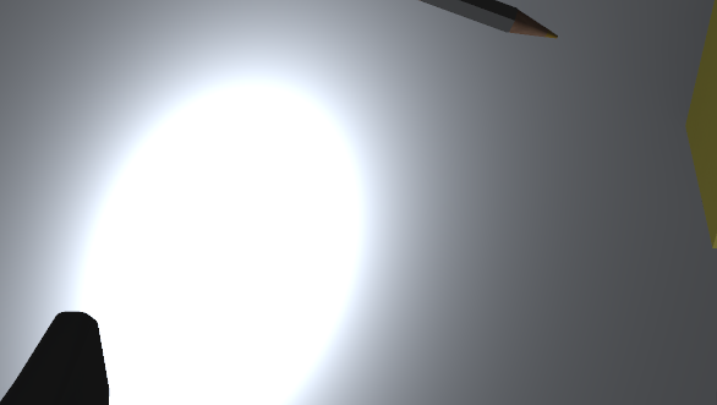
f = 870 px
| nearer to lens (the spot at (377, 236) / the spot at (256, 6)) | the spot at (256, 6) |
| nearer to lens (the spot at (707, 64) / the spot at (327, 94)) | the spot at (707, 64) |
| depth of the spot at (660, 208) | 314 mm |
